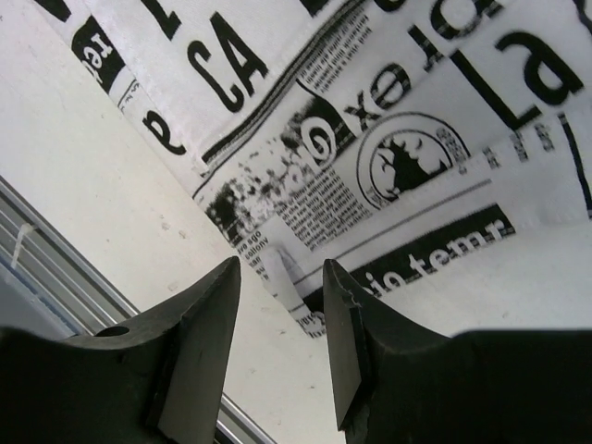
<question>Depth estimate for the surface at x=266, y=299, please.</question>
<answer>Looks like 25.3 centimeters.</answer>
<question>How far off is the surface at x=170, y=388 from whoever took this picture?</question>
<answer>Its depth is about 6.7 centimeters.</answer>
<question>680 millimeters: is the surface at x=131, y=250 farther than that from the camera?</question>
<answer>no</answer>
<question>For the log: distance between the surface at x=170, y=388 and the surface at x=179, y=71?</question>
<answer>18.7 centimeters</answer>
